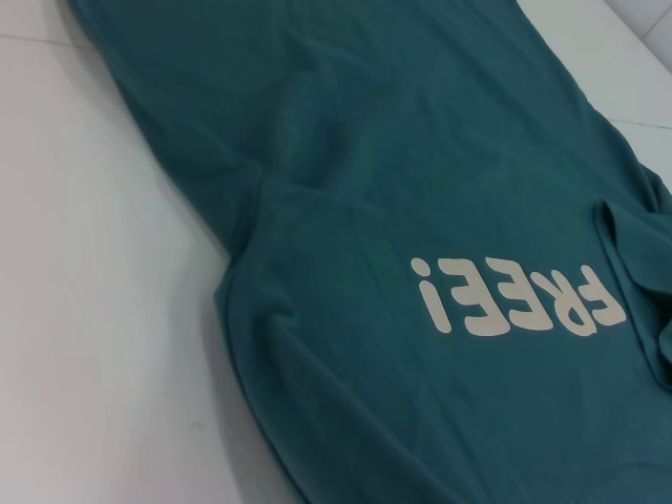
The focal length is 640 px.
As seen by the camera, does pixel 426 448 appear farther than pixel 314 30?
No

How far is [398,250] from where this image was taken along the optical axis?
36.6cm

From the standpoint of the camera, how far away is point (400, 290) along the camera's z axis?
34.3cm

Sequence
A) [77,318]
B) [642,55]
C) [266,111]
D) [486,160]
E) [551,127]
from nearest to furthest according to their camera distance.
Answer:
1. [77,318]
2. [266,111]
3. [486,160]
4. [551,127]
5. [642,55]

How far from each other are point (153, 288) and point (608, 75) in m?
0.648

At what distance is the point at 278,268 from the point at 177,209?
0.059 meters

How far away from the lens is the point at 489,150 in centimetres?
49.1

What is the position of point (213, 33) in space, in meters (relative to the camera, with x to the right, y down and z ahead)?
(-0.076, -0.146, 0.422)

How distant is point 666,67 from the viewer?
0.873 m

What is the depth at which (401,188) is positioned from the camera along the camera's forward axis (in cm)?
40.7

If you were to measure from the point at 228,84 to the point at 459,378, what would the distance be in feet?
0.725

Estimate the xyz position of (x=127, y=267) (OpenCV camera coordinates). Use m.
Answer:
(-0.088, 0.005, 0.279)

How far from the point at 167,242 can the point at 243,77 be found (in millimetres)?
153

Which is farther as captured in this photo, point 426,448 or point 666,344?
point 666,344

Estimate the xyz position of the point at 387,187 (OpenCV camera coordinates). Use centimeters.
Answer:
(3.7, -4.3, 40.1)

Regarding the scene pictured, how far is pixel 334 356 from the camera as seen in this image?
0.953 feet

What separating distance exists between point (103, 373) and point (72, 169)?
10.6cm

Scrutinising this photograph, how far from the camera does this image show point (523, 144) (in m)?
0.522

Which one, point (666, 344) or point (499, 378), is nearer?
point (499, 378)

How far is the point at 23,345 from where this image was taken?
23.7 cm

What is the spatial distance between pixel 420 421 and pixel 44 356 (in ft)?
0.525

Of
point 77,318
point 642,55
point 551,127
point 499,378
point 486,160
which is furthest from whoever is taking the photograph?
point 642,55

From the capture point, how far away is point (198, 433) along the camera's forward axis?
0.247 meters
